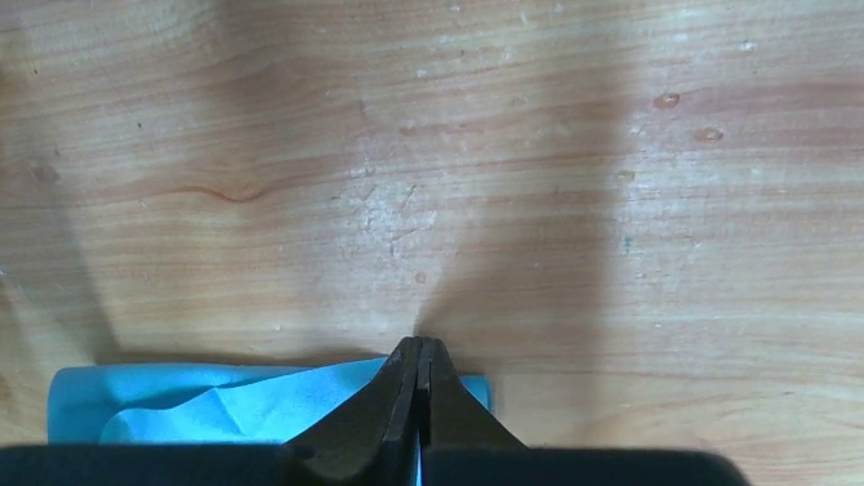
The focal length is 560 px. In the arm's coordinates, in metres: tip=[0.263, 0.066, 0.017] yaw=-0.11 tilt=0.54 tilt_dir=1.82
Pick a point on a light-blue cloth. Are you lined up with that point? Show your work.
Light-blue cloth: at (166, 402)
Going straight down, the gripper lands at: (425, 347)
Gap right in the picture: about -0.079 m
Gap up in the picture: about -0.024 m
Picture right, in the arm's axes = (cos(yaw), sin(yaw)) = (cos(-0.11), sin(-0.11)) = (0.994, -0.110)
Picture up, in the arm's axes = (-sin(yaw), cos(yaw)) = (0.110, 0.994)
Move = gap right * picture right + gap up * picture up = -0.079 * (0.994, -0.110) + (-0.024) * (0.110, 0.994) = (-0.081, -0.015) m
New position = tip + move = (0.263, 0.066) + (-0.081, -0.015) = (0.182, 0.051) m
Distance to move = sqrt((-0.081)^2 + (-0.015)^2) = 0.082 m
Lined up (within 0.02 m)? 0.082 >= 0.02, so no
